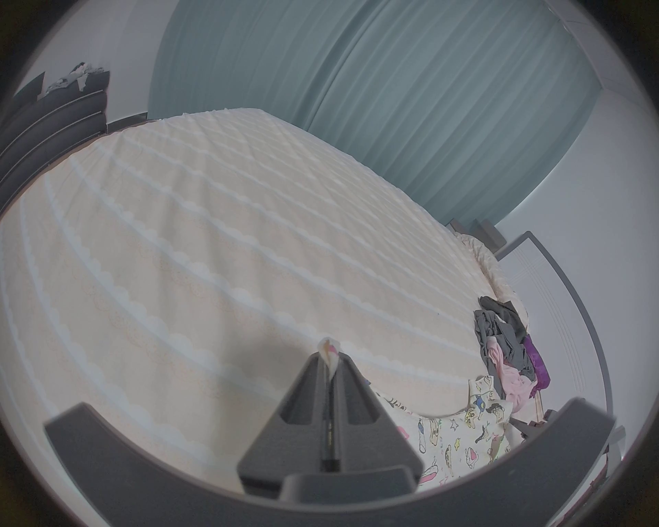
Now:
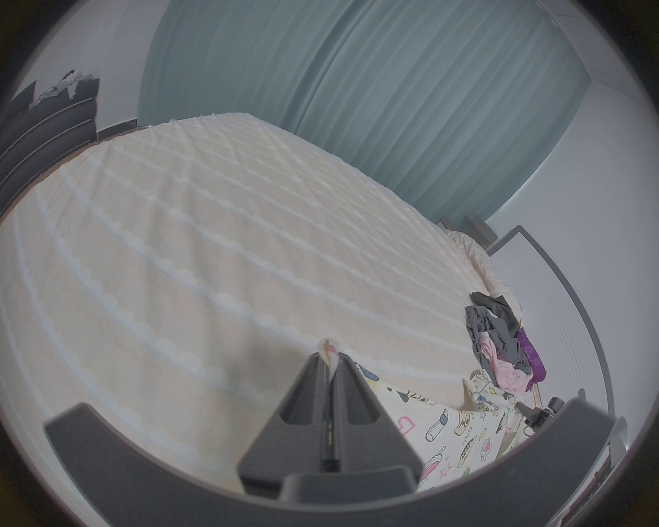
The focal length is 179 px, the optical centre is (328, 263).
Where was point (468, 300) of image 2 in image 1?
[477, 304]
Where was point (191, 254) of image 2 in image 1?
[207, 247]
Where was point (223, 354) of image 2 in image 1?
[240, 351]
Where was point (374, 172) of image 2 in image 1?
[385, 173]
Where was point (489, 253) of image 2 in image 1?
[498, 258]
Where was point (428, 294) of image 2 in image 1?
[439, 296]
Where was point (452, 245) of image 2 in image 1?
[461, 249]
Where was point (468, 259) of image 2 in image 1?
[477, 263]
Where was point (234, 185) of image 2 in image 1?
[249, 180]
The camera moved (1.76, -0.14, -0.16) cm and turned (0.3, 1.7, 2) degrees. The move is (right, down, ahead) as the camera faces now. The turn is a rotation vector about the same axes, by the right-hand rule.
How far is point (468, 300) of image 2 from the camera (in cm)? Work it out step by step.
Same point in image 1: (477, 304)
Lens distortion: too large to triangulate
Depth ≈ 55.3 cm
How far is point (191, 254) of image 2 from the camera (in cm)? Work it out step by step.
Same point in image 1: (207, 247)
Lens distortion: too large to triangulate
Depth ≈ 19.4 cm
